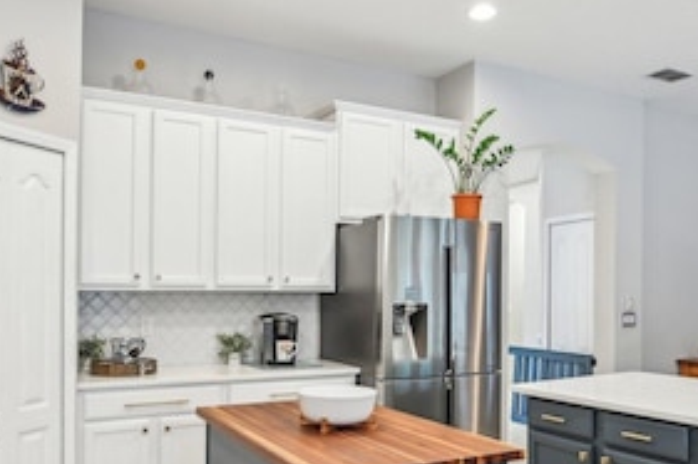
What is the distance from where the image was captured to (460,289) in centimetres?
422

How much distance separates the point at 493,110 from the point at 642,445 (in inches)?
102

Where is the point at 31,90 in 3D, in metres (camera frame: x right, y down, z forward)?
(-1.42, -0.62, 3.18)

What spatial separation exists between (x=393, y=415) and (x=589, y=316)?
4.80 metres

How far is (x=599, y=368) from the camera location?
5.58 metres

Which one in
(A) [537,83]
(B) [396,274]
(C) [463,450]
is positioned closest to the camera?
(C) [463,450]

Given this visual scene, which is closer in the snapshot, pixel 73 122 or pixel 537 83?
pixel 73 122

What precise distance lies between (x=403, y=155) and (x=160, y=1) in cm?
172

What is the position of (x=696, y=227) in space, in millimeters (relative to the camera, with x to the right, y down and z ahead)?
(3212, -23, 6255)

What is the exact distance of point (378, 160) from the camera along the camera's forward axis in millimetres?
4496

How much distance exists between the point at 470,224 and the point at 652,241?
2521 millimetres

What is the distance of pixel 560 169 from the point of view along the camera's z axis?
7.10m

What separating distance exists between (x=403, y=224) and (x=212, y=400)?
1484 millimetres

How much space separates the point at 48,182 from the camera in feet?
10.6

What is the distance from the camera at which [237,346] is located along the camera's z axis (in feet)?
13.8

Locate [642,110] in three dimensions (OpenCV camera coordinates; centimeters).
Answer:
(246, -99, 579)

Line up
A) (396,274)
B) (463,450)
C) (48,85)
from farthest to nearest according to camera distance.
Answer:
1. (396,274)
2. (48,85)
3. (463,450)

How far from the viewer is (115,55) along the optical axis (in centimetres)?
418

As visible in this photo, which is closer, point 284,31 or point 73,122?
point 73,122

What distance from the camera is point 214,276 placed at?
395 cm

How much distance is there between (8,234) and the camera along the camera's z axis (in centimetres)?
304

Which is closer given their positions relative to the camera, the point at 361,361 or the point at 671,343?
the point at 361,361

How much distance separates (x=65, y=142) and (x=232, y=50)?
5.10 ft
